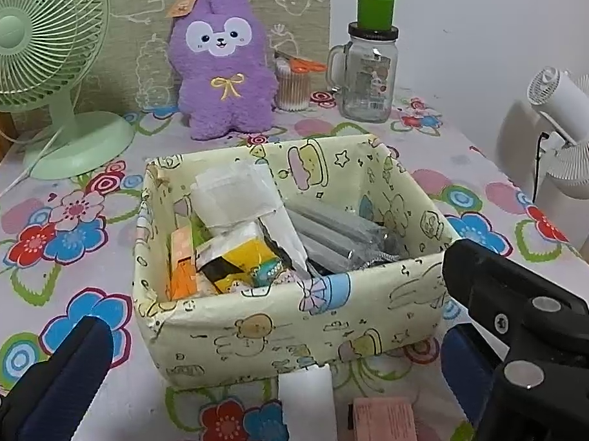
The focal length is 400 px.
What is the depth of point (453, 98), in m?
0.73
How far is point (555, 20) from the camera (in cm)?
64.7
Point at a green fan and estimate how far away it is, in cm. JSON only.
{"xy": [20, 8], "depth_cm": 30.0}
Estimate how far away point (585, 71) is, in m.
0.74
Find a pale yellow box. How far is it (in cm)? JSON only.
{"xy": [239, 336], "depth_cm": 20.7}
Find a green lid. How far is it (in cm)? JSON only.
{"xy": [375, 8], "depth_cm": 47.4}
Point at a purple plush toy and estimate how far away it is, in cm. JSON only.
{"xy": [217, 46], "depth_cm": 49.5}
